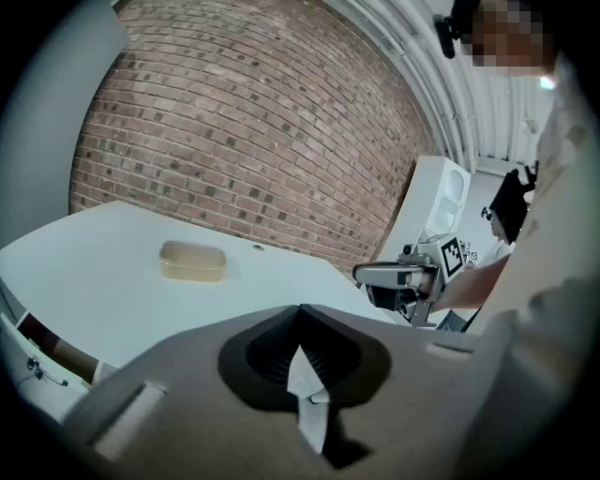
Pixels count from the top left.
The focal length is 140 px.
The offset in depth of point (397, 171) relative to point (213, 321) is 80.1cm.
The offset in depth of point (278, 187) relative to point (253, 255) is 11.9cm.
The offset in depth of point (288, 227) relative to point (275, 168) is 14.8cm.
Point (275, 168) and point (253, 255) are 42.5cm apart.
The depth of point (246, 201) is 64.1cm.
